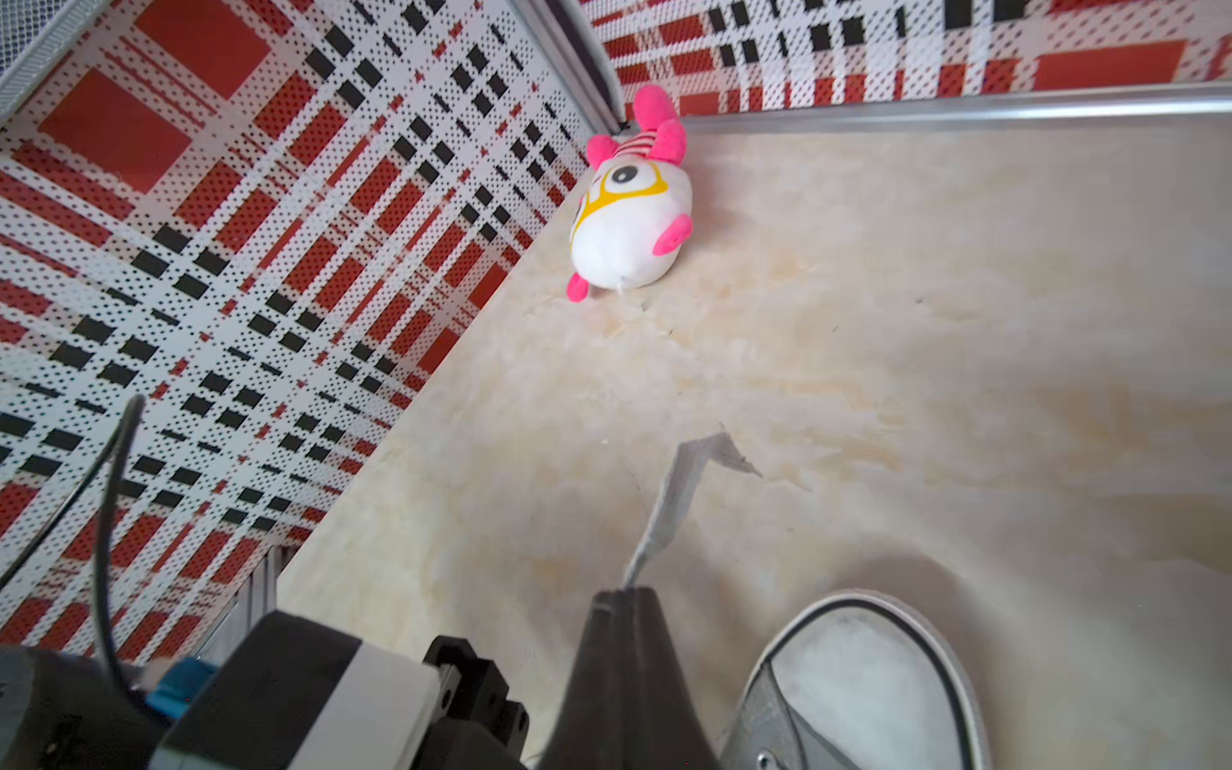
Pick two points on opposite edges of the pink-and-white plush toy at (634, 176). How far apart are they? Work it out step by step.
Real span ≈ 18.8 cm
Edges: (628, 287), (639, 90)
Apparent span = √((639 - 628)² + (287 - 90)²) = 197 px
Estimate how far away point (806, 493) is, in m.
0.245
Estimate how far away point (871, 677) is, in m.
0.162
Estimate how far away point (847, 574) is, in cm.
21.6
